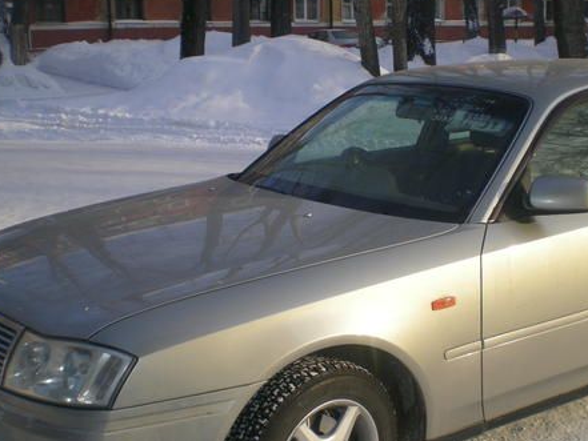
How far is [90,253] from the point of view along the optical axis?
3.69 metres

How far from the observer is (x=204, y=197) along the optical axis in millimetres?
4456

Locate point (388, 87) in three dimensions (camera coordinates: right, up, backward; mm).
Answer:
(442, 622, -4806)

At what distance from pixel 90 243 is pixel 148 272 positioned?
511mm

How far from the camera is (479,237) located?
144 inches

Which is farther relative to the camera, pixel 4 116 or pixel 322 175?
pixel 4 116

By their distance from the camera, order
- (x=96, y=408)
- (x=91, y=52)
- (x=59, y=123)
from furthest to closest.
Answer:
(x=91, y=52)
(x=59, y=123)
(x=96, y=408)

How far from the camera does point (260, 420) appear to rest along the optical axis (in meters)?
3.15

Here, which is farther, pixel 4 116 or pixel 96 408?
pixel 4 116

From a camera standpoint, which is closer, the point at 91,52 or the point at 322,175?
the point at 322,175

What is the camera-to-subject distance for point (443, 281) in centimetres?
351

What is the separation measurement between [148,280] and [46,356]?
41cm

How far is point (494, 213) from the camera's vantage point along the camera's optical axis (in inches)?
148

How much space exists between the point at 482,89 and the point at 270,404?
1.86 metres

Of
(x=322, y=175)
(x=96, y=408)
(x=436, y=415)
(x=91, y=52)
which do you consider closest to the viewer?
(x=96, y=408)

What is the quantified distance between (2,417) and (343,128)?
2.22 m

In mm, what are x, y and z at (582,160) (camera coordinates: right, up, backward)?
(1175, 245, -4162)

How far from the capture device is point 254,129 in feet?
48.3

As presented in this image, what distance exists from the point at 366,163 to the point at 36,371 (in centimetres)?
179

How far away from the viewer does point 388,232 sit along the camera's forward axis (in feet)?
12.0

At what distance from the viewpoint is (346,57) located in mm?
18725

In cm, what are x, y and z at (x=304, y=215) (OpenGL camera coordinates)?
(4, 2, -395)

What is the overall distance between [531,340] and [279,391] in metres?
1.07
